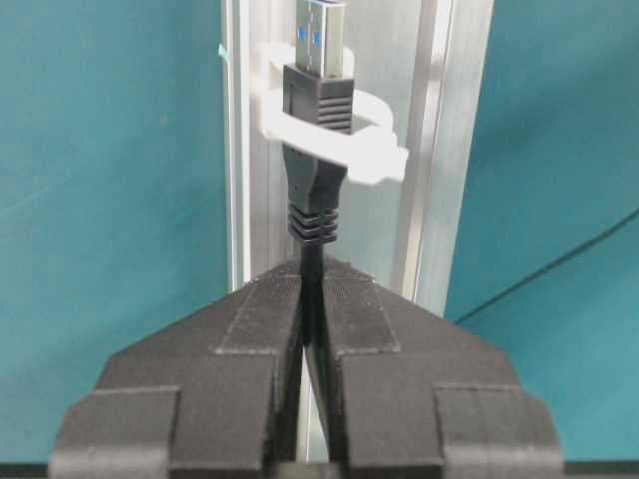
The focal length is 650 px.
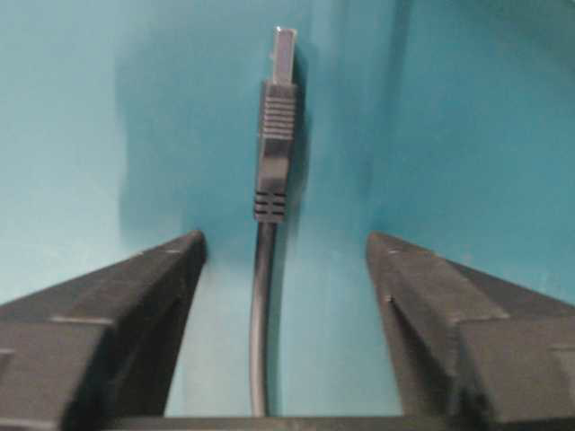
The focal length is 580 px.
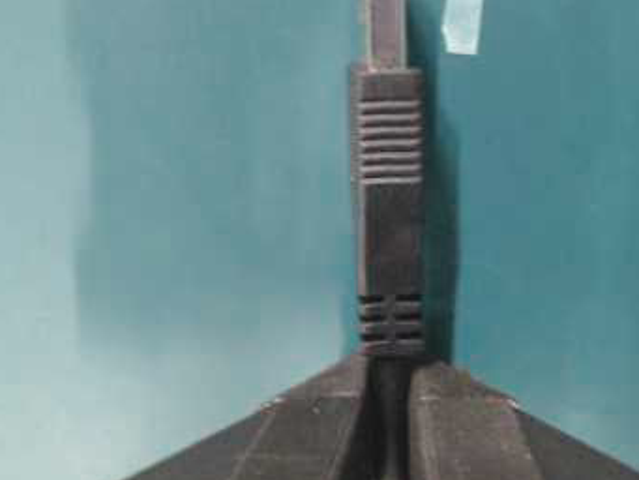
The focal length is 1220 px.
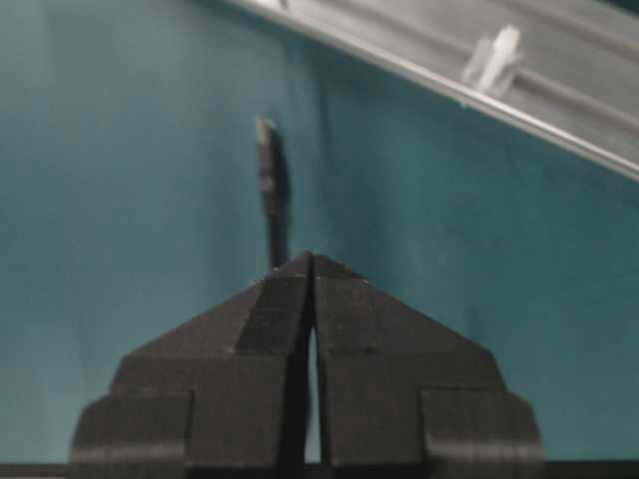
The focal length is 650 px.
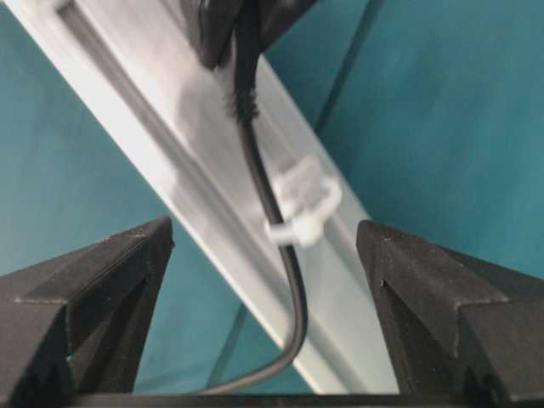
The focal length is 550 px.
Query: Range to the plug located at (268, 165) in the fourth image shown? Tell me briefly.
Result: Approximately 33.3 cm.
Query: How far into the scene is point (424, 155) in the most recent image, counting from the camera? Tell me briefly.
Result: Around 25.3 cm.
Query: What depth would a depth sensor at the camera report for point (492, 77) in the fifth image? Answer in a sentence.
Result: The depth is 24.9 cm.
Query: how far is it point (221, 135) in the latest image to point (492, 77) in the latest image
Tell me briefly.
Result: Approximately 12.8 cm.
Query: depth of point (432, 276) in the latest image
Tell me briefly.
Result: 9.8 cm.
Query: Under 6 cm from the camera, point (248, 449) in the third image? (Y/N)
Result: N.
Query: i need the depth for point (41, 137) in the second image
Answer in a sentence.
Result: The camera is 15.1 cm from point (41, 137) in the second image.
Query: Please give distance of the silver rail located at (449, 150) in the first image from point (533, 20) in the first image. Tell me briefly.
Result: About 4.9 cm apart.
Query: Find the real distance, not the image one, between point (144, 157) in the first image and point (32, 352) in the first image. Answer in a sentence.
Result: That's roughly 7.2 cm.
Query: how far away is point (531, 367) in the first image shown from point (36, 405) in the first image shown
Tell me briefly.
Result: ~18.0 cm
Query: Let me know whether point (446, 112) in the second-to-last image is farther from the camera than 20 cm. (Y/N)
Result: Y.
